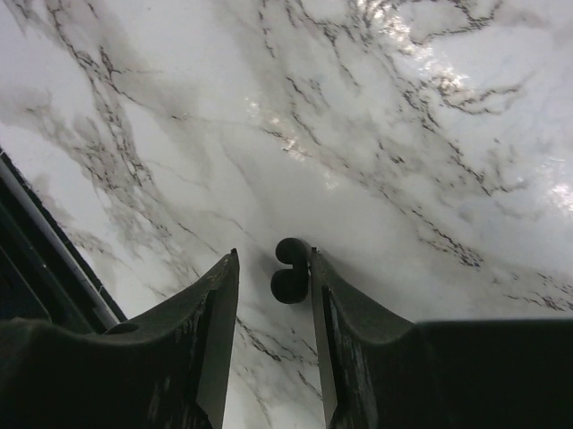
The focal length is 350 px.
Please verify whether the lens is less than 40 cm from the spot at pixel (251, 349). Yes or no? Yes
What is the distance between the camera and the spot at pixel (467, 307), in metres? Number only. 0.133
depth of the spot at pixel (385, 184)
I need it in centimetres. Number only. 13.6
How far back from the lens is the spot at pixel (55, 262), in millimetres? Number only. 225
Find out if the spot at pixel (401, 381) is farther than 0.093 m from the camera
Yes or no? No
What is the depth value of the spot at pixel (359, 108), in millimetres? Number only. 134
